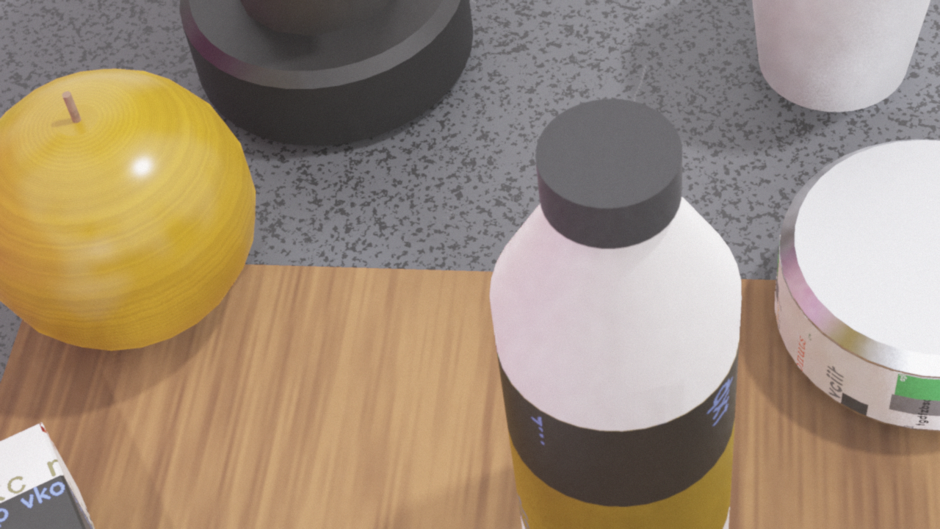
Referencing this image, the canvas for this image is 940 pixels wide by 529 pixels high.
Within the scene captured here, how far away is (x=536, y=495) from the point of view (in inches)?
16.12

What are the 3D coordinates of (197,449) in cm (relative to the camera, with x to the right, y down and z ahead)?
(-8.0, 5.4, 48.3)

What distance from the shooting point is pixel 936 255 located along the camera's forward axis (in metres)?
0.46

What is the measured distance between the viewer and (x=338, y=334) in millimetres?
504

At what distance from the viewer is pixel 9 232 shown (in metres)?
0.46

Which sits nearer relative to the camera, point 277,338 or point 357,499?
point 357,499

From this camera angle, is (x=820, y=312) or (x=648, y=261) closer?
(x=648, y=261)

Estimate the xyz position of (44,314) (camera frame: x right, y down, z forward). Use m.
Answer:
(-0.120, 0.014, 0.467)

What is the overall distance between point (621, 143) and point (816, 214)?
5.86 inches

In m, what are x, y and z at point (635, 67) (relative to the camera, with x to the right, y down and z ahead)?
(0.056, -0.067, 0.563)

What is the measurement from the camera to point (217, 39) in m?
0.54

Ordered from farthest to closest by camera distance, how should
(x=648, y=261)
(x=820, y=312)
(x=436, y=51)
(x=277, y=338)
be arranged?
(x=436, y=51), (x=277, y=338), (x=820, y=312), (x=648, y=261)

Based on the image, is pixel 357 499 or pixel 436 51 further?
pixel 436 51

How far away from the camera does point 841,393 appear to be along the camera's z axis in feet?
1.52

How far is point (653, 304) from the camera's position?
13.69 inches

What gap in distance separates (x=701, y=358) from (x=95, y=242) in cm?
18.1

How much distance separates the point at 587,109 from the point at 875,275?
0.14m

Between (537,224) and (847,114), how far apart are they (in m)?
0.22

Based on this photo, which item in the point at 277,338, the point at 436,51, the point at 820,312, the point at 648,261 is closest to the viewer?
the point at 648,261

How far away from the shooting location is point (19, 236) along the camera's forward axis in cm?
45.5

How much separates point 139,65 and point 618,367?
0.961ft

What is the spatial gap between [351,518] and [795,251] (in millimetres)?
146

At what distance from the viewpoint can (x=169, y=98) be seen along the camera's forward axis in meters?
0.47
